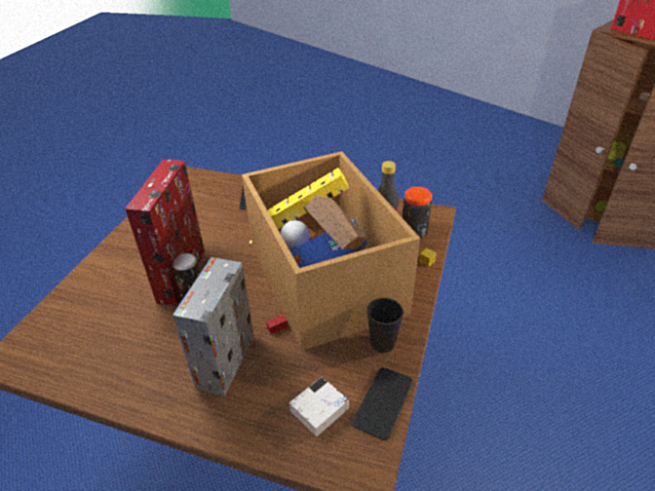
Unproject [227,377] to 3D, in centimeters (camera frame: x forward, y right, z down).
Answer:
(100.0, -19.6, 25.9)

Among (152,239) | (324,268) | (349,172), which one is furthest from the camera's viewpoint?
(349,172)

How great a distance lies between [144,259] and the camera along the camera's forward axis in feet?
3.635

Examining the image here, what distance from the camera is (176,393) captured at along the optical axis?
100.8cm

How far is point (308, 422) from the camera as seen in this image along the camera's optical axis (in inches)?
36.62

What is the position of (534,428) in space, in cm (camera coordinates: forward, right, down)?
(184.3, 72.4, 64.0)

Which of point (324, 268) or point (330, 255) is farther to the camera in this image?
point (330, 255)

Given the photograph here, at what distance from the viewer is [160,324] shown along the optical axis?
1.148m

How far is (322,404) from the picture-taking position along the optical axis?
0.953 metres

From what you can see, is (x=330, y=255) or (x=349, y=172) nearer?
(x=330, y=255)

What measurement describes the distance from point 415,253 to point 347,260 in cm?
15.3

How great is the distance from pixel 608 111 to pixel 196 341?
2.200 m

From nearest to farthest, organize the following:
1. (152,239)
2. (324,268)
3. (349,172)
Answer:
(324,268) < (152,239) < (349,172)

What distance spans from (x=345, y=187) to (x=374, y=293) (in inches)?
9.82

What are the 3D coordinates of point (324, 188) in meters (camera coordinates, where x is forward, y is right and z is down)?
(1.145, -0.008, -0.127)

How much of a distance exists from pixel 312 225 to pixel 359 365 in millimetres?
457

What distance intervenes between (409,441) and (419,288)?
2.701 feet

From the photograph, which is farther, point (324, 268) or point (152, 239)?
point (152, 239)

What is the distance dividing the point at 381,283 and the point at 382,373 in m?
0.180

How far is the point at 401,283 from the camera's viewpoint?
1082 mm

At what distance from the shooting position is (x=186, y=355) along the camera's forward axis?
3.103ft

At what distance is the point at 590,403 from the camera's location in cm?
191.6

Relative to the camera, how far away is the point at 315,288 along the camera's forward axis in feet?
3.250
